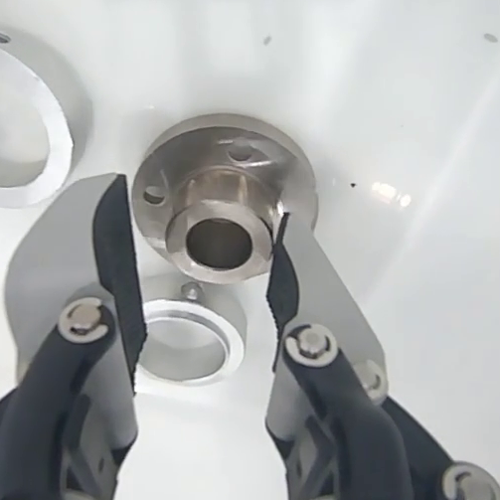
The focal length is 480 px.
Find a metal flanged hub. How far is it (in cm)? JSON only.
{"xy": [223, 193], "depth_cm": 13.0}
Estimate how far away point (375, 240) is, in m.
0.153
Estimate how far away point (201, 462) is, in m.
0.252
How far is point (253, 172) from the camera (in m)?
0.132
